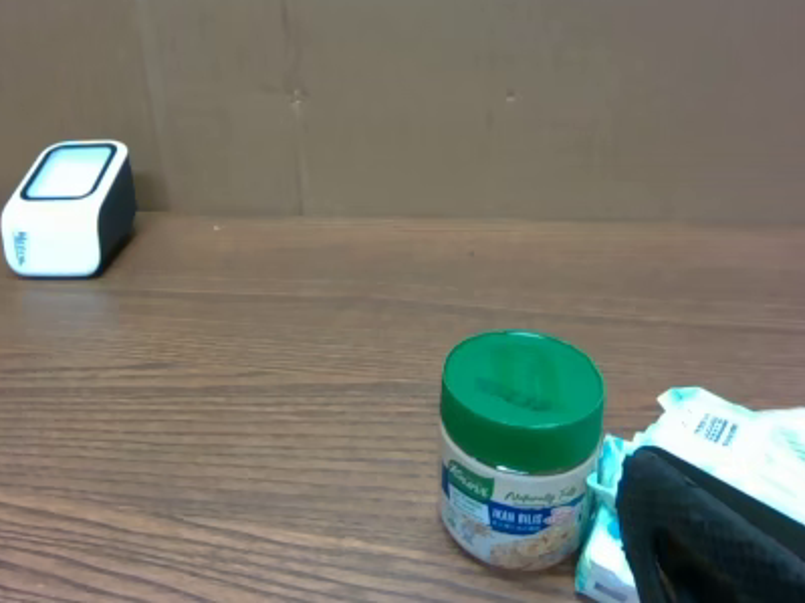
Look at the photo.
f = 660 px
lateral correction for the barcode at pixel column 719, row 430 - right by 166 millimeters
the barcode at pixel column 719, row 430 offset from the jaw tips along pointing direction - 137 millimeters
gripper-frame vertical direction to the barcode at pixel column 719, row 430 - down
